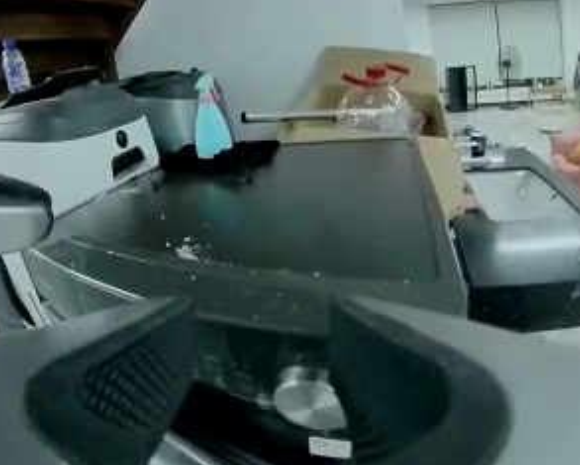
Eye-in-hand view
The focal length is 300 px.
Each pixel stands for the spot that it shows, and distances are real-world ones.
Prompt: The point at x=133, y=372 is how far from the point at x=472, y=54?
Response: 7.13 m

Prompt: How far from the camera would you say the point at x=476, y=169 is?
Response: 1.17 m

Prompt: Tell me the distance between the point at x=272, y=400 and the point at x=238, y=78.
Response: 1.65 m

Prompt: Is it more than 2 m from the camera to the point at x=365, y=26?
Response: no

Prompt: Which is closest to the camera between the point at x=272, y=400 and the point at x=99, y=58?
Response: the point at x=272, y=400

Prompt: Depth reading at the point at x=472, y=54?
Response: 4.96 m

